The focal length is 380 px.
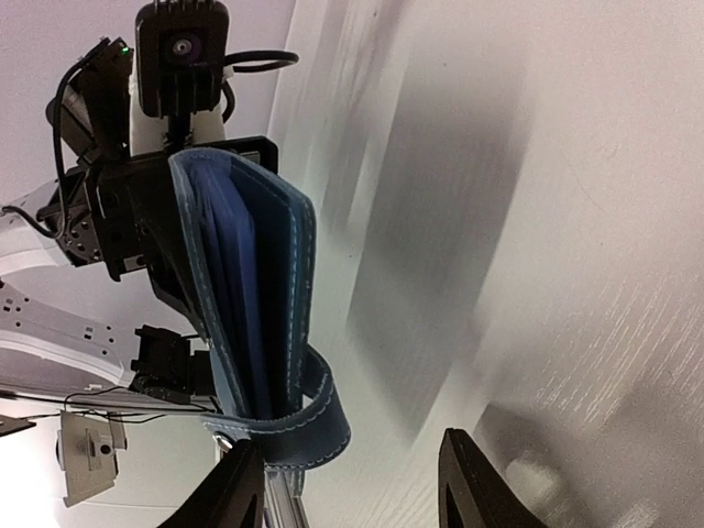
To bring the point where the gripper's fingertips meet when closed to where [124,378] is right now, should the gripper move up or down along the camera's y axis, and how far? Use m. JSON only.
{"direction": "down", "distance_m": 0.082}

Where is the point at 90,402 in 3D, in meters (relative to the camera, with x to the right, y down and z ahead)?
(-0.520, 0.282, 0.622)

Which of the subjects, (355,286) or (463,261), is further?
(355,286)

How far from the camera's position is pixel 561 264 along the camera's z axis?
0.249ft

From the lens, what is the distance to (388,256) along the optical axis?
0.511 feet

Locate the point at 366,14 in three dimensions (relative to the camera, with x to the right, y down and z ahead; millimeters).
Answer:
(14, -150, 193)

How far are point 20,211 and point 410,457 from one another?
0.324 meters

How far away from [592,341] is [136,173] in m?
0.173

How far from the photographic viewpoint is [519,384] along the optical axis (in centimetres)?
8.4

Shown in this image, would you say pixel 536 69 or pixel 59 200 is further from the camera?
pixel 59 200

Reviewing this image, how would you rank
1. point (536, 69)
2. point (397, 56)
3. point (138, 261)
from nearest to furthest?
point (536, 69)
point (397, 56)
point (138, 261)

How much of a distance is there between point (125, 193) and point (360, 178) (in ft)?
0.373

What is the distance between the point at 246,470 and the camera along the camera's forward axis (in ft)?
0.256

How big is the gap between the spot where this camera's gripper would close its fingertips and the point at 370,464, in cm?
7.6

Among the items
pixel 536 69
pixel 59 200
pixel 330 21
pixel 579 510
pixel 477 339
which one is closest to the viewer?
pixel 579 510

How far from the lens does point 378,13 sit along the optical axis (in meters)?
0.177

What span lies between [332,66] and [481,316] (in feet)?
0.720

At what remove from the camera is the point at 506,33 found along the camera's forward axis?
90mm

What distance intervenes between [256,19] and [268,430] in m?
0.538

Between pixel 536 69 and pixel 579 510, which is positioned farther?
pixel 536 69

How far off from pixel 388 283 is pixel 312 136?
0.566 ft

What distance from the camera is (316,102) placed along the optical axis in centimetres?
28.2

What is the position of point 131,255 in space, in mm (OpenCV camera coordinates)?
(-109, -5, 174)

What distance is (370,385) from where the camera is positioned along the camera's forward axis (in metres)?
0.164

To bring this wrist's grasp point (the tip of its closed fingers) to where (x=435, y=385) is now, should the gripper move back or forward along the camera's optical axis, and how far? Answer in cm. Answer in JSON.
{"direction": "forward", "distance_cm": 2.5}

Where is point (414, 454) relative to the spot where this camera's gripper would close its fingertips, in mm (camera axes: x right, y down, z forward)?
(26, 17, 31)

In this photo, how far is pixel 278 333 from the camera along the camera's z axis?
0.084 m
